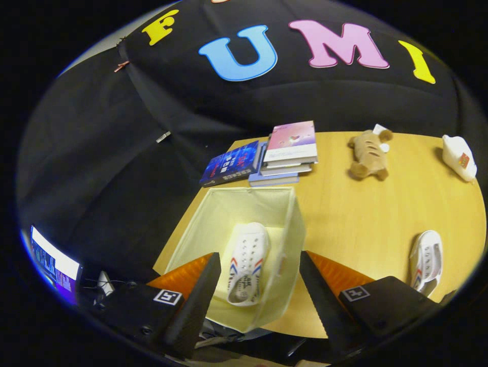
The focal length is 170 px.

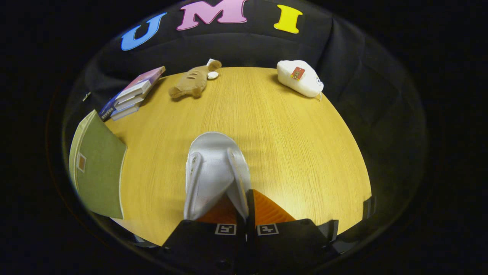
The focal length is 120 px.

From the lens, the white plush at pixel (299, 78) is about 30.2 cm away.
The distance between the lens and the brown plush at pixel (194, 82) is 33.8 cm.
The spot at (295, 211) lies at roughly 19.0 cm from the camera.
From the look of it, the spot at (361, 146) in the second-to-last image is 40.5 cm from the camera.
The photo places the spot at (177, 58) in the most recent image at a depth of 45.3 cm.
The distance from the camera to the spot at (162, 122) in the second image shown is 30.6 cm.
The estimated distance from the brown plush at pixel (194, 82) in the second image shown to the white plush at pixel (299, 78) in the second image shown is 32.7 cm.
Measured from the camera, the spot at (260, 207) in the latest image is 9.8 cm away.
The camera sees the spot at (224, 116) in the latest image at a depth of 31.5 cm.
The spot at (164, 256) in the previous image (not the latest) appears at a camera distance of 50.0 cm.
